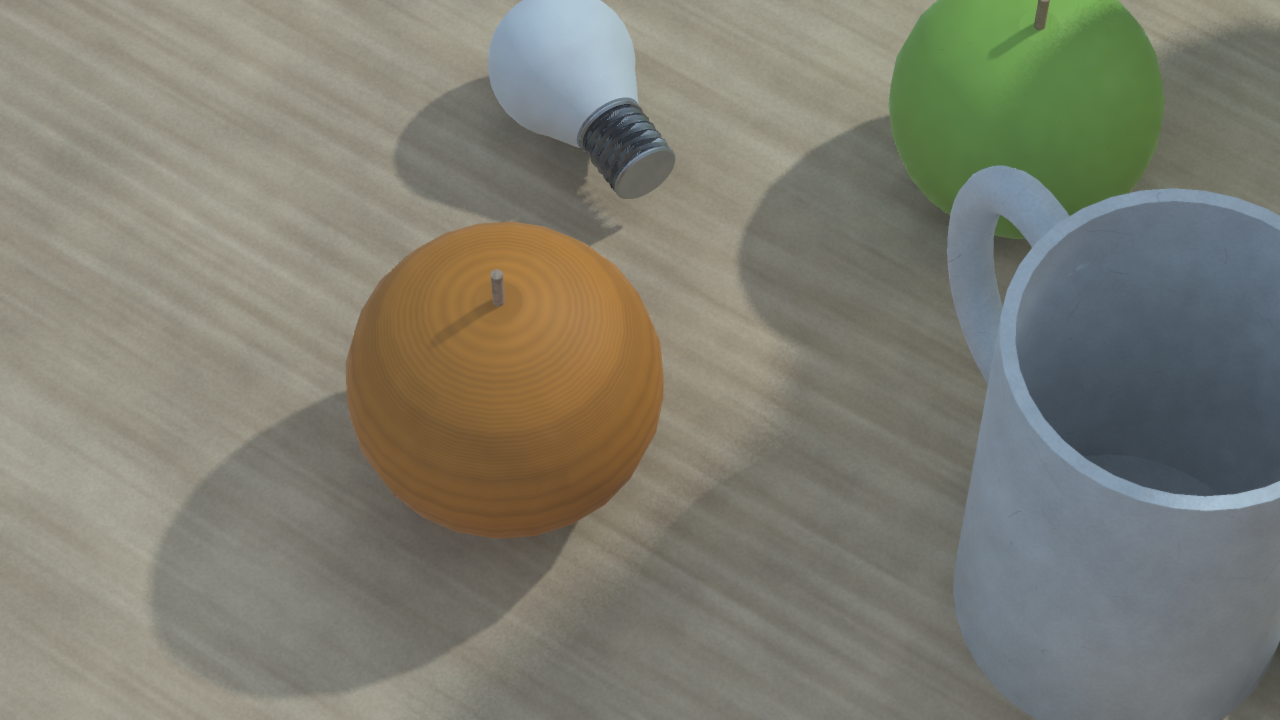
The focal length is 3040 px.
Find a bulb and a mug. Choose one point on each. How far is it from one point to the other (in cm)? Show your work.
Bulb: at (579, 88), depth ≈ 69.9 cm
Mug: at (1147, 403), depth ≈ 65.6 cm
Gap in the image plane ≈ 14.3 cm
Depth gap = 69.9 - 65.6 = 4.3 cm
Total distance = sqrt(gap in the image plane^2 + depth gap^2) = sqrt(14.3^2 + 4.3^2) = 14.9 cm
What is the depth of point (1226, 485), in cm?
66.5
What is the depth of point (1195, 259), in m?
0.607
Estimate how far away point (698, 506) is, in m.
0.674
